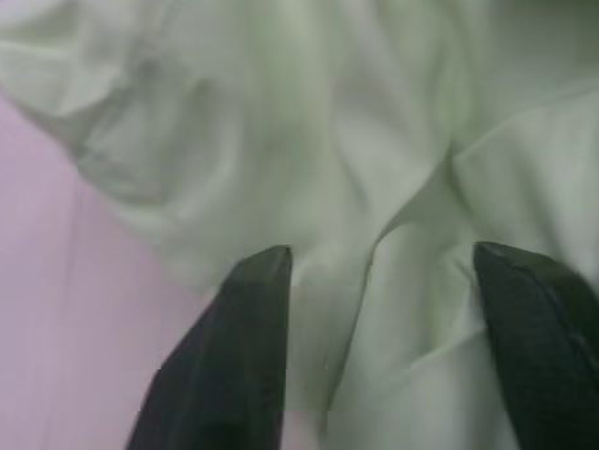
Find the distance between the spot at pixel (581, 132) and the camera. Reply in plain English.
Looking through the camera, the spot at pixel (581, 132) is about 9.0 cm away.
Order the spot at pixel (584, 99) and the spot at pixel (324, 234) by distance to the camera: which is closest? Reply in plain English.
Between the spot at pixel (584, 99) and the spot at pixel (324, 234), the one that comes first in depth is the spot at pixel (584, 99).
I want to know how far the spot at pixel (424, 342) is from the spot at pixel (367, 310). Reply in plain English.
A straight line from the spot at pixel (424, 342) to the spot at pixel (367, 310) would be 1.3 cm long.
Camera-to-spot at pixel (333, 355) range? Reply in plain English.
From where the picture was taken, the spot at pixel (333, 355) is about 10.6 cm away.
What distance separates the spot at pixel (581, 132) from the spot at pixel (333, 355)? Reply in plain English.
distance from the spot at pixel (581, 132) to the spot at pixel (333, 355) is roughly 6.4 cm
Give the depth of the spot at pixel (442, 388) relative to the camera. Reply in plain English.
Along the camera's viewing axis, the spot at pixel (442, 388) is 9.0 cm out.
does the camera sit more than 5 cm from the spot at pixel (424, 342)
yes
